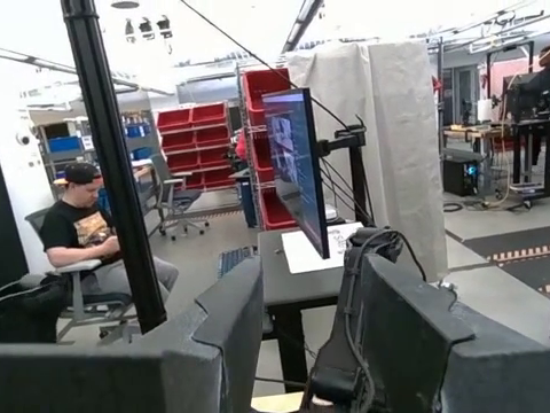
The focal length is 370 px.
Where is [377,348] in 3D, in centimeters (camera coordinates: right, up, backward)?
(2.4, -3.4, -8.7)

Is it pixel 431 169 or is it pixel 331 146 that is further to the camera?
pixel 431 169

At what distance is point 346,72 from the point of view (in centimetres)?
218.6

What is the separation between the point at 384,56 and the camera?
7.250 feet

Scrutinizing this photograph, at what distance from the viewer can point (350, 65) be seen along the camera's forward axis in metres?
2.18

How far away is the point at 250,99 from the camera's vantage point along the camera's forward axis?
2368 mm

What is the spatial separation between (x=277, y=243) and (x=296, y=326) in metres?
0.42

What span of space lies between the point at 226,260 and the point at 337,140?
25.75 inches

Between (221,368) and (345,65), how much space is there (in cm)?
232.5

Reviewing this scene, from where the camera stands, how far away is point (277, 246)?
1.35 m

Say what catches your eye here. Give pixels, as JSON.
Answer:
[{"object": "person", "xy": [86, 248]}]

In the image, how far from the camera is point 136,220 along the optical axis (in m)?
0.55

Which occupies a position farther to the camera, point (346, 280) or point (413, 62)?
point (413, 62)

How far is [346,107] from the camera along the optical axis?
2.23 meters

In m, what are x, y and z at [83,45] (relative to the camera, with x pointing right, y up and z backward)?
(-0.256, 0.214, -0.490)

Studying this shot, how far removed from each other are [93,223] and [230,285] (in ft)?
9.30

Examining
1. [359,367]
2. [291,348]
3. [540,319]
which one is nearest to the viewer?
[359,367]

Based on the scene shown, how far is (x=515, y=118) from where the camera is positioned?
14.509ft
